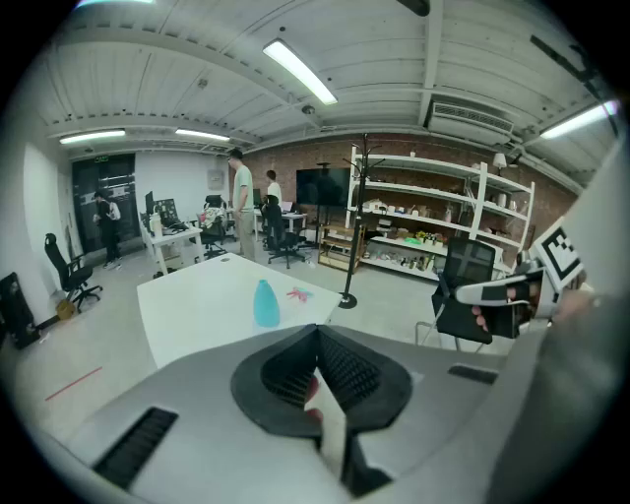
Q1. How much farther into the scene does the spot at (380, 260) lie than the bottle at (267, 302)? (in feet) Tell me briefly.
A1. by 6.8 feet

Q2. How much farther into the scene does the spot at (323, 157) lie than the spot at (220, 293)? (in feet) Tell me briefly.
A2. by 7.9 feet

Q3. How much farther into the scene does the spot at (313, 214) lie than the spot at (339, 275)? (in feet) Tell me briefly.
A3. by 3.5 feet

Q4. How much farther into the scene does the spot at (331, 151) lie than the spot at (331, 278)? (in feet) Tell me briefly.
A4. by 2.0 feet

Q5. Estimate the distance that separates the bottle at (267, 302) and the spot at (220, 293). (in feet) Tell me briefly.
A5. About 1.0 feet apart.

